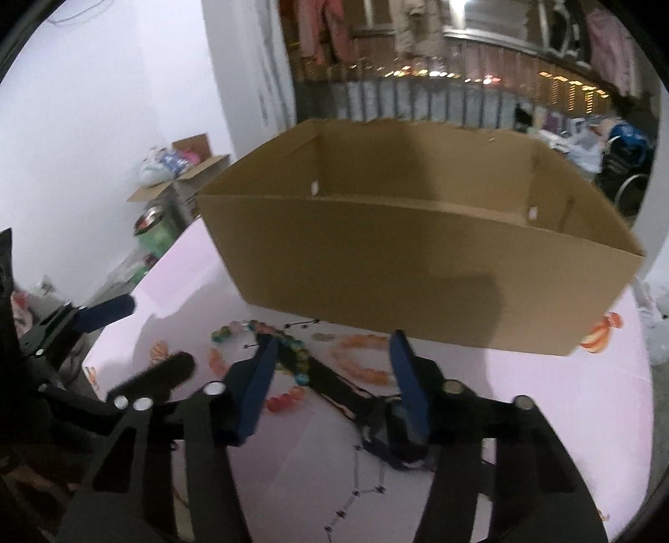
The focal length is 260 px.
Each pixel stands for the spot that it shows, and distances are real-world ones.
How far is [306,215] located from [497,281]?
0.337ft

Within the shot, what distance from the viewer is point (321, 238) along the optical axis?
132 millimetres

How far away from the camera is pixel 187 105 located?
0.99 m

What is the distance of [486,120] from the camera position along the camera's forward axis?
5.218 ft

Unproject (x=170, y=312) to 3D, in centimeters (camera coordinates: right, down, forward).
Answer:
(-16.5, 3.7, 22.2)

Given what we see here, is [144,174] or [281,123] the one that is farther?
[281,123]

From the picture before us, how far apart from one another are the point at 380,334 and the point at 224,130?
52.06 inches

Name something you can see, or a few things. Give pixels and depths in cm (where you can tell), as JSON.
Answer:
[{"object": "orange bracelet", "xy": [360, 368]}, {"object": "watch strap", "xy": [335, 384], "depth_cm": 15.4}, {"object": "thin black chain", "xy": [356, 480]}]

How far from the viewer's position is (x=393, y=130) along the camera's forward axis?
27.0cm

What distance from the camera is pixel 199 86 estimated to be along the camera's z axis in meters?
0.89

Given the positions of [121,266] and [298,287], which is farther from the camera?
[121,266]

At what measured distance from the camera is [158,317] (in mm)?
218

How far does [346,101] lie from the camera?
2.04 meters

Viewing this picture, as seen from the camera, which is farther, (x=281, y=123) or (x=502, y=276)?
(x=281, y=123)

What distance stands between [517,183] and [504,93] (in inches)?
82.98

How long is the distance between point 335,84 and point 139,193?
6.443 feet

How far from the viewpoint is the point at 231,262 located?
17.9 centimetres

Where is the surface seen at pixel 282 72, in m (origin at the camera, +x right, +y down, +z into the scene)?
(-0.274, -1.122, 1.055)
